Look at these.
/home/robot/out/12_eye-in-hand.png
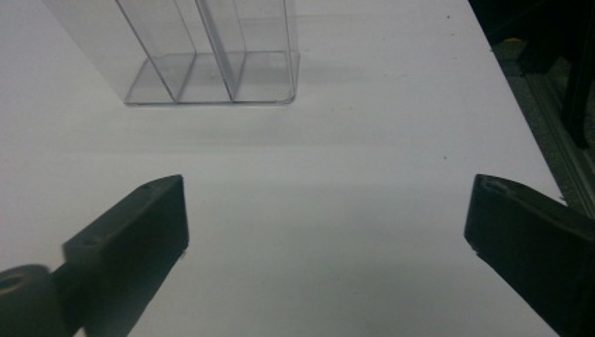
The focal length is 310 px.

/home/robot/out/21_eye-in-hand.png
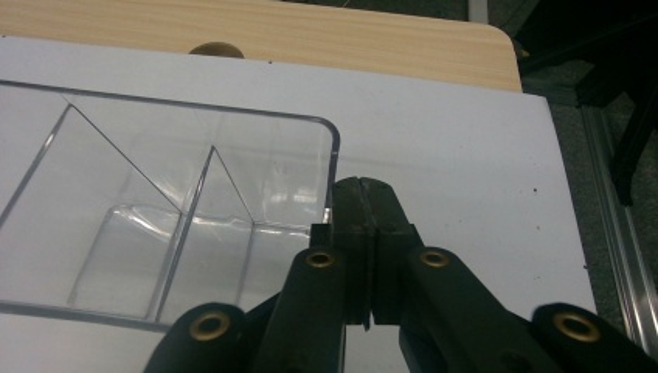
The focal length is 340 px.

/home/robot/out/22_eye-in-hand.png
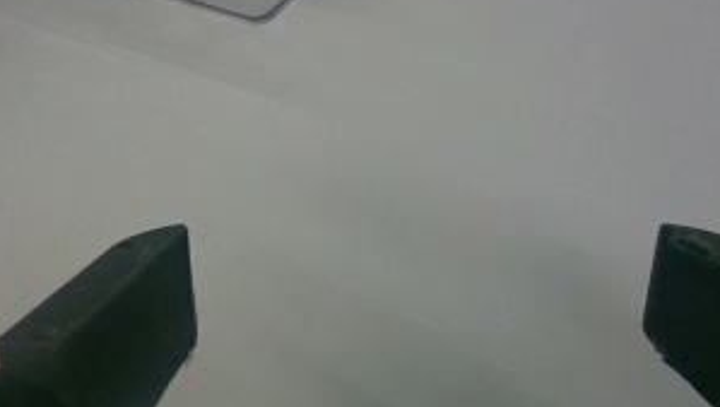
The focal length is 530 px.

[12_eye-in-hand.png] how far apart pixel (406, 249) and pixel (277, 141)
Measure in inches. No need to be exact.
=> It's about 4 inches.
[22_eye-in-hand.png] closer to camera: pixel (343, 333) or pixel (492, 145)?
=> That's pixel (343, 333).
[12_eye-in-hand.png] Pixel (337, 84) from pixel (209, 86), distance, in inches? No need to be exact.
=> approx 3 inches
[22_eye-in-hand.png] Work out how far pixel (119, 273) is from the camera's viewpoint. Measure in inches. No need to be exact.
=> Pixel (119, 273) sits about 3 inches away.
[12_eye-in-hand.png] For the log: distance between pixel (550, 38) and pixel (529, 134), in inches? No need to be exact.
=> approx 44 inches
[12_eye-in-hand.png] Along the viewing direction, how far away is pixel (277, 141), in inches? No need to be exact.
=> 8 inches or so.
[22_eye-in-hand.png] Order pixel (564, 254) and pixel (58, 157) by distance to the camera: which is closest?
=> Pixel (564, 254) is closest.
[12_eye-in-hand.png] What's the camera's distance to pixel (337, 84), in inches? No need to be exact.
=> 9 inches.
